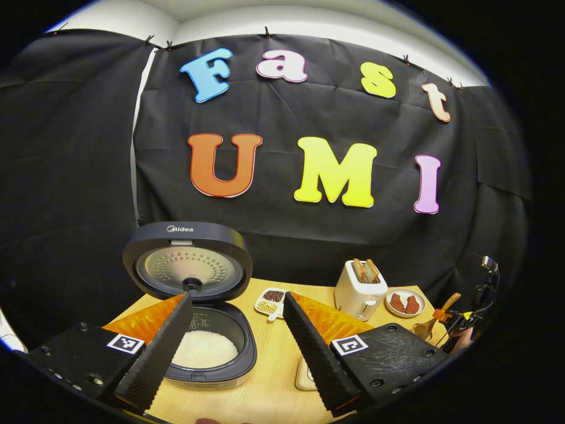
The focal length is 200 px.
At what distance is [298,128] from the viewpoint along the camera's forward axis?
72.6 centimetres

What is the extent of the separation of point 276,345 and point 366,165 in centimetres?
75.8

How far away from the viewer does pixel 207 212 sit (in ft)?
2.56

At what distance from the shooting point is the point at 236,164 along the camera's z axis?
2.498ft

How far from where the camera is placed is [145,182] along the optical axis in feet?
2.38

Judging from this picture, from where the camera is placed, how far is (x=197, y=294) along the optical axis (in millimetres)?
346

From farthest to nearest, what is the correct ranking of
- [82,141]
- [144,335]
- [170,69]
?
[170,69], [82,141], [144,335]

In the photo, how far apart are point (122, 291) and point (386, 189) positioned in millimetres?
1333

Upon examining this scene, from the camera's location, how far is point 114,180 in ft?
1.98

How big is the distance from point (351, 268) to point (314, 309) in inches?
20.19

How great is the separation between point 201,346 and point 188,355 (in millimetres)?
42

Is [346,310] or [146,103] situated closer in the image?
[346,310]

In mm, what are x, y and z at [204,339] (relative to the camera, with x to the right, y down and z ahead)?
(-164, 343, 346)

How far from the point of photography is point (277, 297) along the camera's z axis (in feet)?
1.95

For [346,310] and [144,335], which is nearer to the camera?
[144,335]

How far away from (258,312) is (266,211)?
1.401 feet

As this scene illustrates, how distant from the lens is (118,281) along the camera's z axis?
635 mm

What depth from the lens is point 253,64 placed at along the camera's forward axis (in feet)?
2.14

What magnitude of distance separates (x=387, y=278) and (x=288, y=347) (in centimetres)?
63.2

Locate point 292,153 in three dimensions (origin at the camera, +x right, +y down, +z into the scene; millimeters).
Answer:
(44, -259, 746)

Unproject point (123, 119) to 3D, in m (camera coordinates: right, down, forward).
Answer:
(-0.672, -0.479, 0.566)

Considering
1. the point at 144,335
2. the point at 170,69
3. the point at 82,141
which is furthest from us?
the point at 170,69

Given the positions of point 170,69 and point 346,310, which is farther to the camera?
point 170,69
